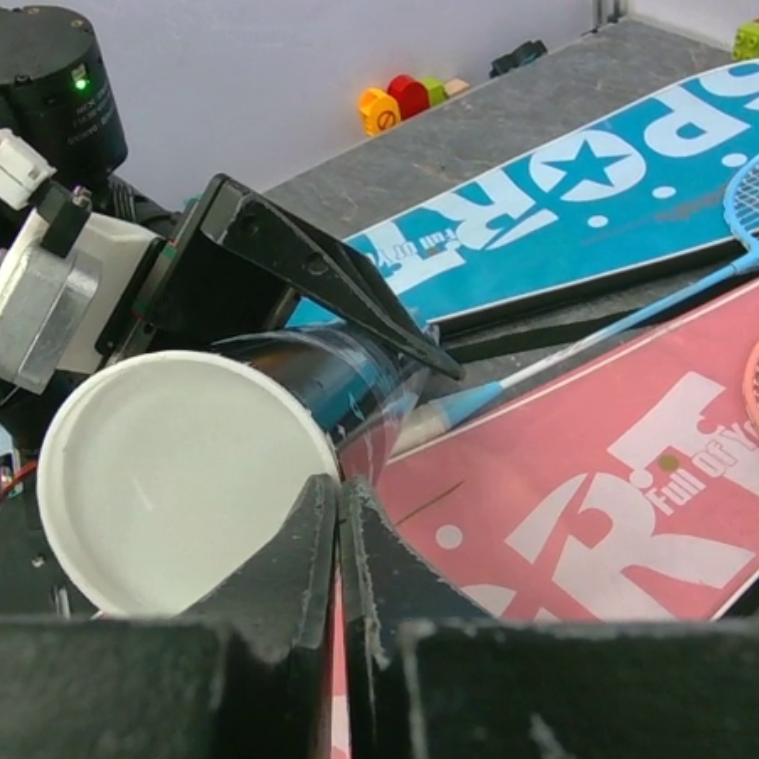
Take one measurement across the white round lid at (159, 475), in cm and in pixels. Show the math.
Actual span ~ 6.1 cm
Endpoints: (61, 563), (269, 379)
Span in pixels = sqrt((269 - 61)**2 + (563 - 379)**2) = 278 px
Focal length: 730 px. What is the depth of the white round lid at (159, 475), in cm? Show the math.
Distance from the camera = focal length * actual span / span in pixels = 730 * 6.1 / 278 = 16.0 cm
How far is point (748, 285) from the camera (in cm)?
49.8
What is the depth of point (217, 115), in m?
0.811
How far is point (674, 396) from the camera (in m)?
0.456
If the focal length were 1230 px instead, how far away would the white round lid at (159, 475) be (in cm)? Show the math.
Distance from the camera = focal length * actual span / span in pixels = 1230 * 6.1 / 278 = 27.0 cm
